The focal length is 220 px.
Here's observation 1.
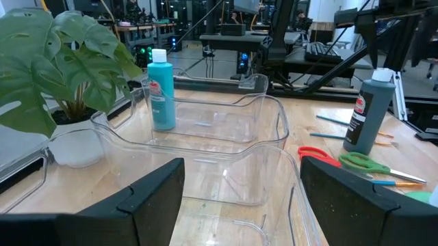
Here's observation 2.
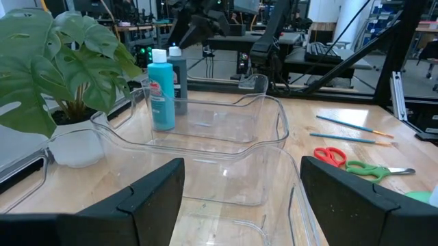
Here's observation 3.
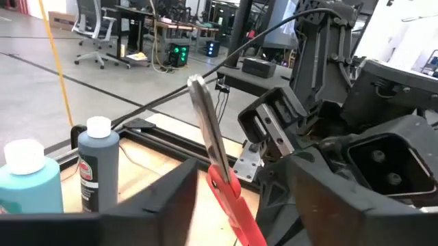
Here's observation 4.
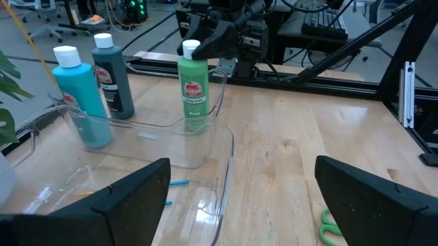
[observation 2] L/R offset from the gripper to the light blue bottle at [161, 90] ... Left 13 cm
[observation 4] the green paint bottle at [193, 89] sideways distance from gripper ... Left 5 cm
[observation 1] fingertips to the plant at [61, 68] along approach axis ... 15 cm
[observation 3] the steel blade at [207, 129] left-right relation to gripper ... Left
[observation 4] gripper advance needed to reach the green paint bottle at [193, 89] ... 26 cm
